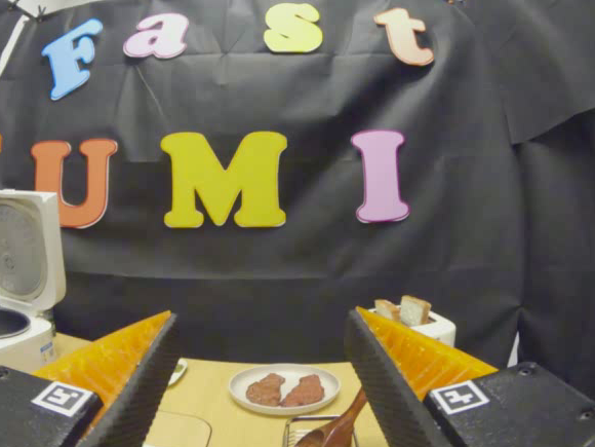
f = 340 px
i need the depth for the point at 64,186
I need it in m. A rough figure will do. The point at 64,186 sits about 0.85 m away.
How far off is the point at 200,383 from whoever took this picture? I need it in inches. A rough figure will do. It's roughly 23 in from the lens.
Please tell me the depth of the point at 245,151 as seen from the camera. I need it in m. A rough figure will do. Roughly 0.93 m from the viewpoint.
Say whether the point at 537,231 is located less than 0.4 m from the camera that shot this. No
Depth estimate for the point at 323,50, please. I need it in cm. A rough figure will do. About 95 cm from the camera.
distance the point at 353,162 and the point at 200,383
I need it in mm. I'd say 770 mm.
